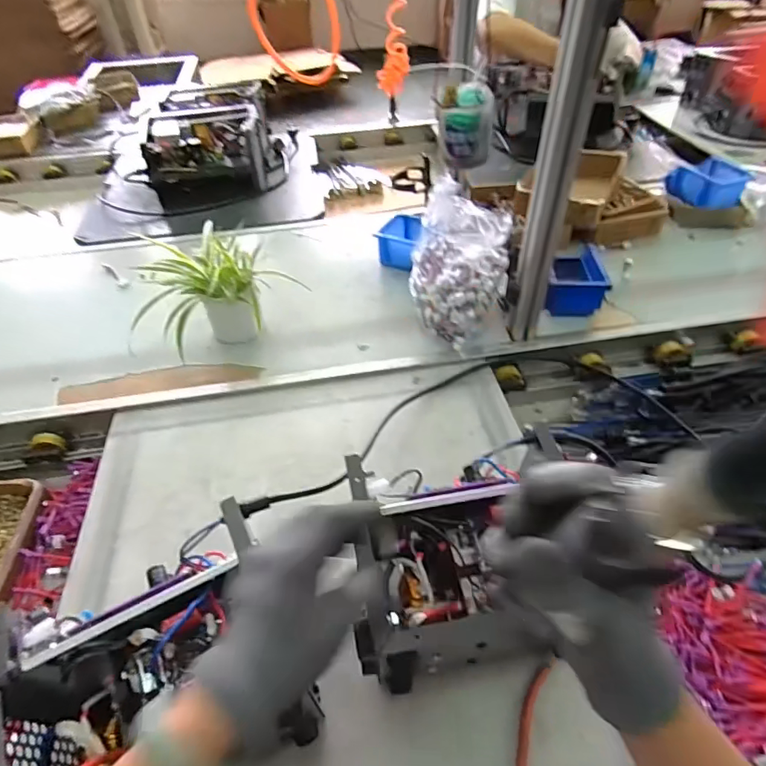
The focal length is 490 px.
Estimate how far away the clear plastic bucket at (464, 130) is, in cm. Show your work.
Opposite edges: (461, 81), (469, 169)
True size ≈ 10.1 cm
Size in the image = √((469 - 461)² + (169 - 81)²) = 88 px
Distance = focal length · true size / size in the image = 490 · 10.1 / 88 = 56.2 cm
